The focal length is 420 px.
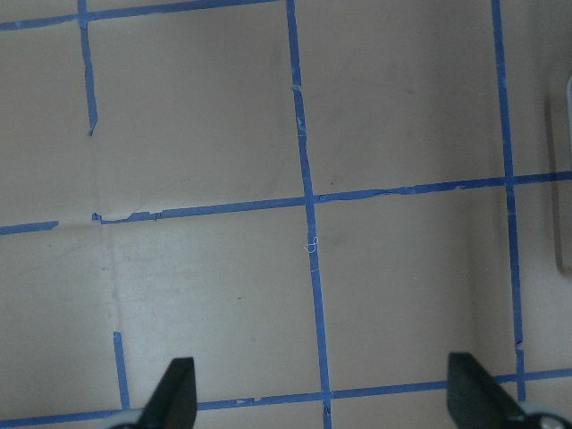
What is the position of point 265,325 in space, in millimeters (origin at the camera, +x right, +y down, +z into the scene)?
(-27, 135, 505)

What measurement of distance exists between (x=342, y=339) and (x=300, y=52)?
0.346 metres

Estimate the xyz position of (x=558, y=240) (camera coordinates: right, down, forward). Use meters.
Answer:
(0.325, 0.032, 0.497)

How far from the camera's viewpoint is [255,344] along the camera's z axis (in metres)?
0.507

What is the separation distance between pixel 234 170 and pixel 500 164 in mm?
315

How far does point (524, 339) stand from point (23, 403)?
622 millimetres

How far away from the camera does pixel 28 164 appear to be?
49.6 cm

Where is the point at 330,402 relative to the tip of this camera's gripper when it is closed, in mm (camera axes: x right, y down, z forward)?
(40, 173, 350)

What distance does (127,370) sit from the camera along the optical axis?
0.509 metres

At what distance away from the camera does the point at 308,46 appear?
487mm

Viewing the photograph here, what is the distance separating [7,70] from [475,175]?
0.570m

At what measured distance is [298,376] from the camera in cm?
50.9

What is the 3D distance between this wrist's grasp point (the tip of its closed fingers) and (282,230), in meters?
0.342

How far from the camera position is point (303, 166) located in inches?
19.47

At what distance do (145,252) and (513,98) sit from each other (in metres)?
0.474

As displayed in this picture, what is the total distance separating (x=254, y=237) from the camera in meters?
0.500

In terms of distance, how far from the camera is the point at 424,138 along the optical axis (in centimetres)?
49.2

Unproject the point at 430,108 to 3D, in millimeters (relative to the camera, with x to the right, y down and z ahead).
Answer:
(168, -125, 490)

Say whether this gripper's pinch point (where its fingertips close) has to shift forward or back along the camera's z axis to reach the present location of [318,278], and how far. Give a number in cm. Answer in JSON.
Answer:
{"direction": "forward", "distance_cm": 34.2}

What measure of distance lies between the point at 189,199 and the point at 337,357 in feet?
0.862

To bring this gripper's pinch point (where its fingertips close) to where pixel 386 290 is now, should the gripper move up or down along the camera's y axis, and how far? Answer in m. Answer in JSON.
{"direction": "down", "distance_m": 0.035}

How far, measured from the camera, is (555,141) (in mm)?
491
